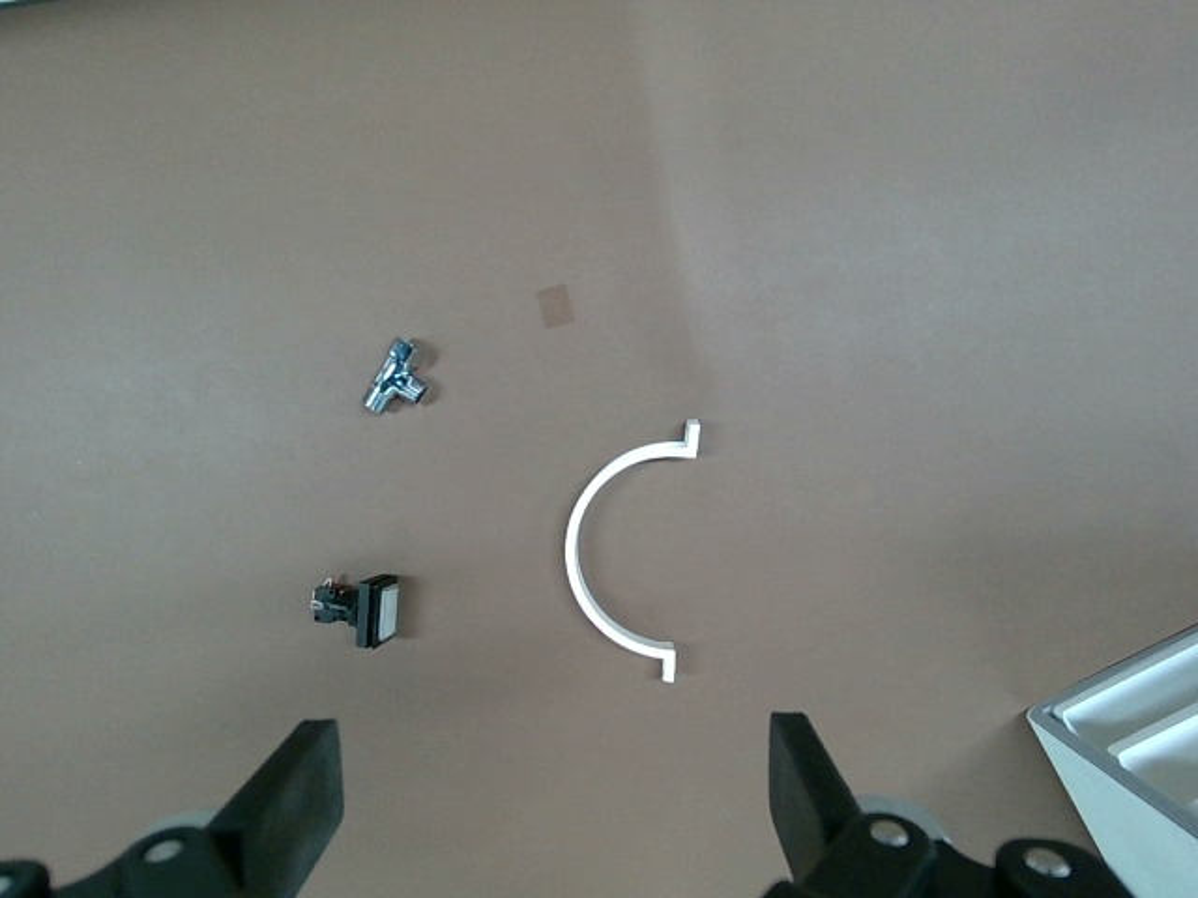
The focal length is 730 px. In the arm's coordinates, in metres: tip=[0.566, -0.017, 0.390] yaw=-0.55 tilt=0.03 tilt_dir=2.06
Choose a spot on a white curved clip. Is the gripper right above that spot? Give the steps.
White curved clip: at (684, 448)
Spot straight below the gripper: (604, 499)
Error right in the image ≈ 0.060 m
Error up in the image ≈ 0.040 m
Image right, in the arm's axes = (cos(yaw), sin(yaw)) = (cos(-0.55), sin(-0.55)) = (0.853, -0.523)
Image up, in the arm's axes = (-sin(yaw), cos(yaw)) = (0.523, 0.853)
Move = error right · image right + error up · image up = 0.060 · (0.853, -0.523) + 0.040 · (0.523, 0.853) = (0.072, 0.003) m
Goal = tip + move = (0.566, -0.017) + (0.072, 0.003) = (0.638, -0.014) m
Distance to move = √(0.072² + 0.003²) = 0.072 m
Lined up (within 0.02 m)? 0.072 ≥ 0.02, so no
